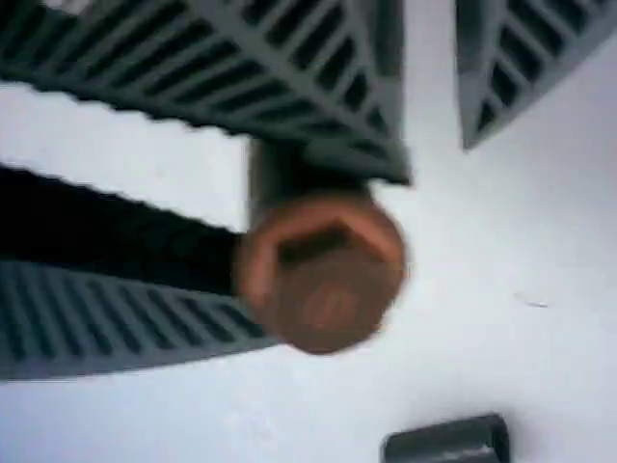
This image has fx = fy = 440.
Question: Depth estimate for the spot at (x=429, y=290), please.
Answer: around 283 mm

